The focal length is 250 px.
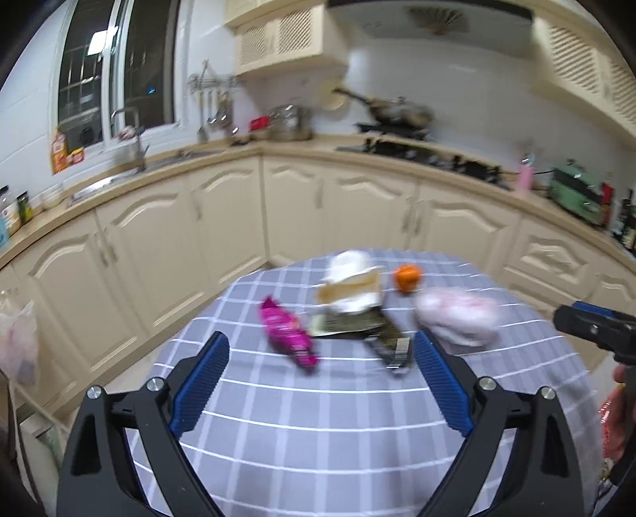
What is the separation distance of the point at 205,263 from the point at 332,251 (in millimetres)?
638

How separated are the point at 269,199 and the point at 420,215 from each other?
31.36 inches

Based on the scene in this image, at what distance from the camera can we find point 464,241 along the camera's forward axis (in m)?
0.792

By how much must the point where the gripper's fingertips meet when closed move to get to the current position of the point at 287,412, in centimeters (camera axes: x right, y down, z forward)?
(-2.8, 9.4, 5.6)

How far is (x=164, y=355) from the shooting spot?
8.79 inches

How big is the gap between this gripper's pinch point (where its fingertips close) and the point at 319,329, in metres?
0.143

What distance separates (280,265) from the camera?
1.480m

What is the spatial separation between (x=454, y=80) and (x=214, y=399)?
1.560 m

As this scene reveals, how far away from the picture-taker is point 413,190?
831 mm

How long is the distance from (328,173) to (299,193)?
0.631 ft

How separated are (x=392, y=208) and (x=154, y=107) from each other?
1.577m

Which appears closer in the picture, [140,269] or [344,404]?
[344,404]

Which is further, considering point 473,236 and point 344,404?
point 473,236

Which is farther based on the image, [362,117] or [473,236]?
[362,117]

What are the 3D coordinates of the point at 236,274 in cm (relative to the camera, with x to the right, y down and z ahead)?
(-47.4, 4.7, 134.1)

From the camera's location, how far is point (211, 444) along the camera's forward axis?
150 mm

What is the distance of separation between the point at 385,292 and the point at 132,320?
1.087m

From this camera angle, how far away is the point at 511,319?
0.876ft

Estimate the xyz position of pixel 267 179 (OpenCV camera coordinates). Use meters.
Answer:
(-0.279, -0.457, 1.226)

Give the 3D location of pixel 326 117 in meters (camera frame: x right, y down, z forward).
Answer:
(0.048, -0.999, 1.437)

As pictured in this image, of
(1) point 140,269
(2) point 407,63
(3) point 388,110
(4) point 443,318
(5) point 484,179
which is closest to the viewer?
(4) point 443,318

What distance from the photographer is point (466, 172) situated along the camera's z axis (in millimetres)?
806

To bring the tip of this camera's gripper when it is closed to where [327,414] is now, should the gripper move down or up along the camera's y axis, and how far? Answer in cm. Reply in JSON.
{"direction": "down", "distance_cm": 9.5}

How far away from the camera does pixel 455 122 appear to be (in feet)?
3.325

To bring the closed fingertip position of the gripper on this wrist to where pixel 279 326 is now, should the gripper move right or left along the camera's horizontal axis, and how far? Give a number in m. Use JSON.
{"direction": "left", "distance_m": 0.039}

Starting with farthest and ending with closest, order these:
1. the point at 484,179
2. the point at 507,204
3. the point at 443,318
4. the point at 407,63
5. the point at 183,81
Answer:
the point at 183,81, the point at 407,63, the point at 484,179, the point at 507,204, the point at 443,318

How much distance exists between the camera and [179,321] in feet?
3.551
